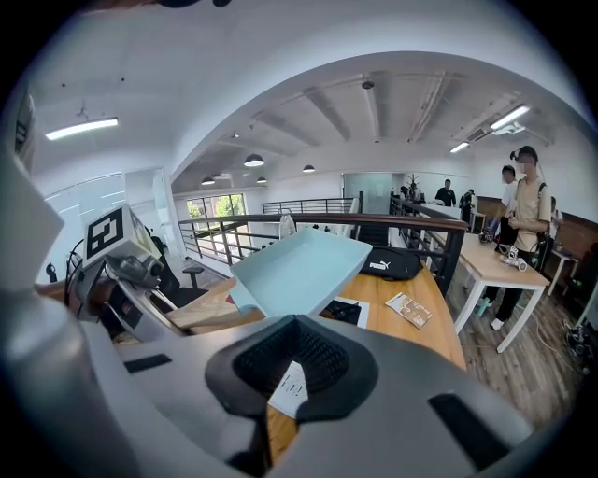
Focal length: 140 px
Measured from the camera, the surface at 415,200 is 3.09 m away.
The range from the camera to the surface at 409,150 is 3.74 m.
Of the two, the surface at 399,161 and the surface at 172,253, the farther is the surface at 399,161.
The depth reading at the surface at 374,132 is 3.76 m.
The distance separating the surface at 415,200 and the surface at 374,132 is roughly 2.79 m.
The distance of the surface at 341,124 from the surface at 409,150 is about 2.63 m.
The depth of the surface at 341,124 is 3.71 m.
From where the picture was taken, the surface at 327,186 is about 5.60 m away.
